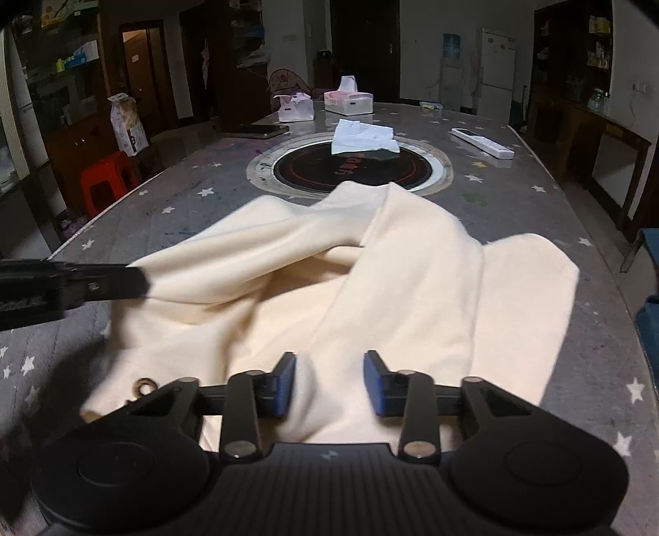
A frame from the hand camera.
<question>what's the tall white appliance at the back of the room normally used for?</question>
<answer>keeping food cold</answer>
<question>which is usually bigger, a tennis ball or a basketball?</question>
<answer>a basketball</answer>
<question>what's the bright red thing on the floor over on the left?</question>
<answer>it's a red plastic stool.</answer>
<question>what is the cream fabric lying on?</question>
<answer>a grey table with white stars</answer>
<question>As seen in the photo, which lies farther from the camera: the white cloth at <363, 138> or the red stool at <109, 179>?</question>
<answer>red stool</answer>
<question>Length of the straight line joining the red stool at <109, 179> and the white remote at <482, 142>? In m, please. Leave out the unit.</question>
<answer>1.935</answer>
